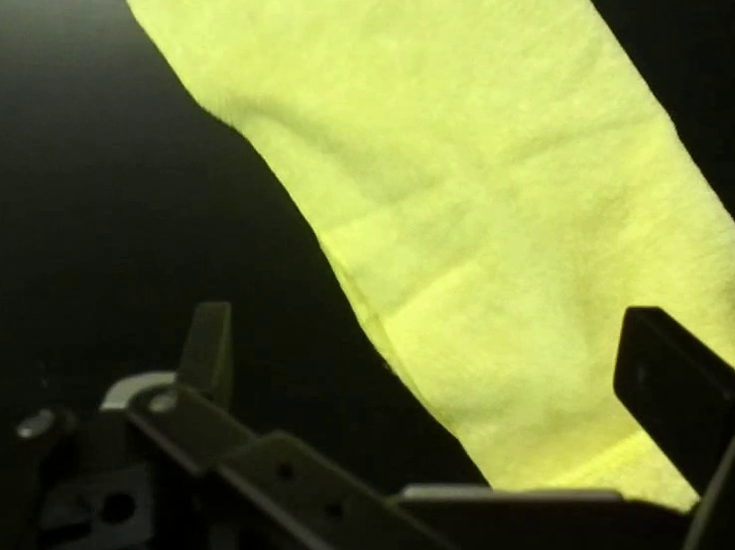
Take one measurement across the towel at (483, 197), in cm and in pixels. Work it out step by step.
Real size ≈ 15.8 cm
Edges: (349, 300), (641, 77)
Size in pixels = √((641 - 349)² + (300 - 77)²) = 367 px
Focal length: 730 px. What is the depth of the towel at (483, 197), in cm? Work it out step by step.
Depth = focal length · real size / size in pixels = 730 · 15.8 / 367 = 31.4 cm
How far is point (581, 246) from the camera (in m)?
0.310
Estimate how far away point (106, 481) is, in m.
0.110
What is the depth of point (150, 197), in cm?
36.9
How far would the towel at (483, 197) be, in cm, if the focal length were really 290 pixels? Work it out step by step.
Depth = focal length · real size / size in pixels = 290 · 15.8 / 367 = 12.5 cm
